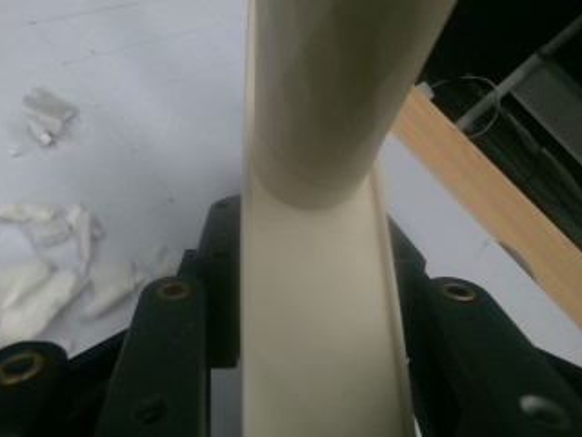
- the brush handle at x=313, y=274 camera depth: 7.9 centimeters
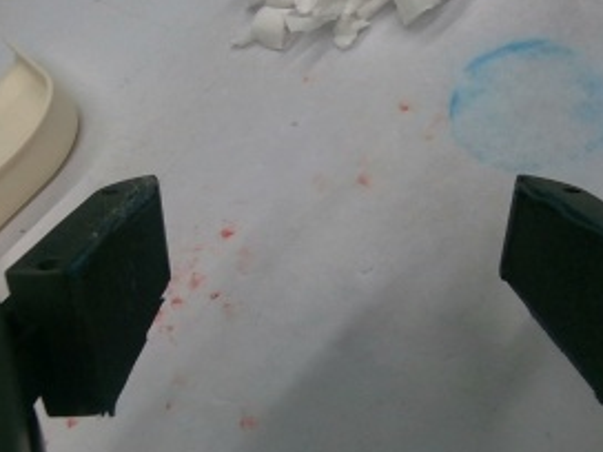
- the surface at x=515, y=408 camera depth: 10.2 centimeters
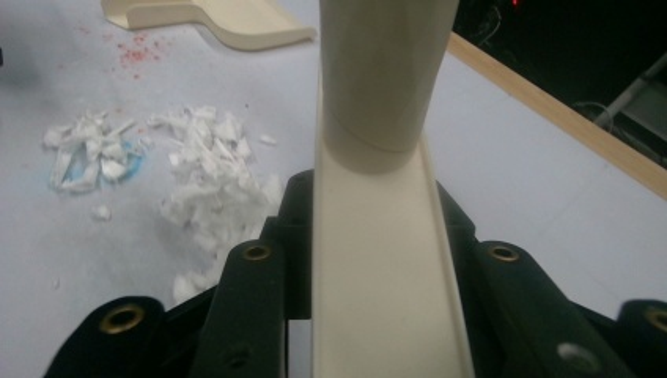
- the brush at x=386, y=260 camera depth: 7.4 centimeters
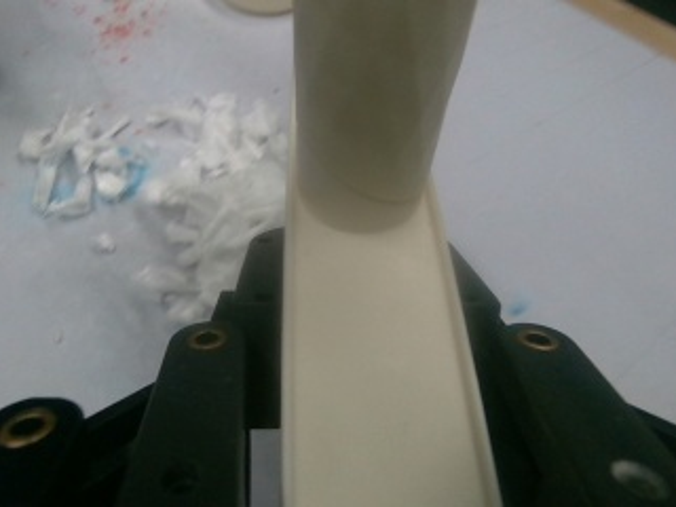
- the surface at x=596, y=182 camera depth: 26.3 centimeters
